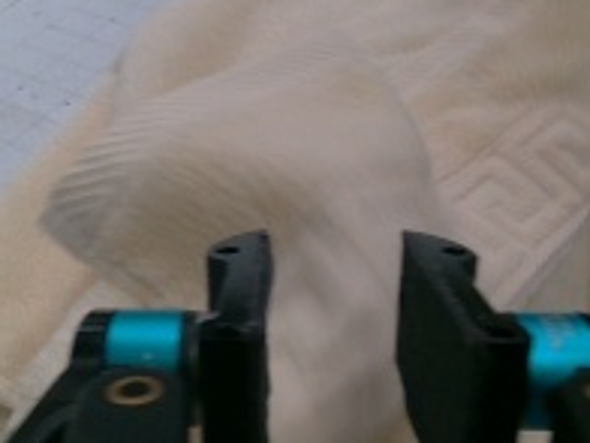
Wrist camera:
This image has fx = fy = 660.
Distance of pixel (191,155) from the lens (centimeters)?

16.6 centimeters

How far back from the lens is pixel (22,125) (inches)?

10.8 inches

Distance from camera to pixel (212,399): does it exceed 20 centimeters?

no

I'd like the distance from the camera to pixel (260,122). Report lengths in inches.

6.9 inches

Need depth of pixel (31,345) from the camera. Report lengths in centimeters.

18.9 centimeters

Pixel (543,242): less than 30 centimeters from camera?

yes

